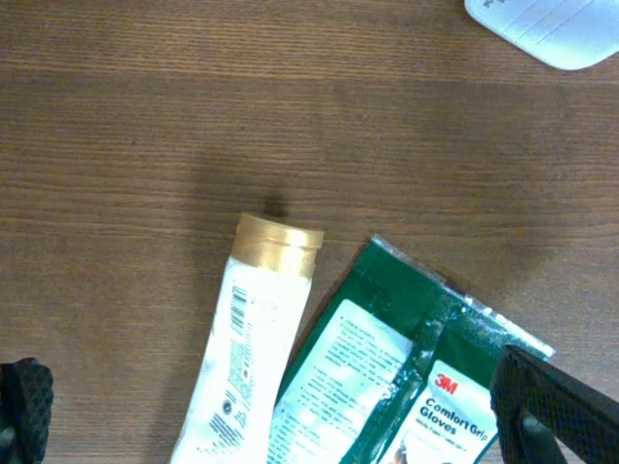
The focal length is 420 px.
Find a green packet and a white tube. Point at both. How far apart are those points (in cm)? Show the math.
Green packet: pixel (382, 404), depth ≈ 25.9 cm
White tube: pixel (271, 264), depth ≈ 21.8 cm
Difference across the image ≈ 11.4 cm
Depth difference = 25.9 - 21.8 = 4.1 cm
Total distance = sqrt(difference across the image^2 + depth difference^2) = sqrt(11.4^2 + 4.1^2) = 12.1 cm
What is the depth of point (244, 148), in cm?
26.6
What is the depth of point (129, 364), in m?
0.269
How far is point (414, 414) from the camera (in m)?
0.257
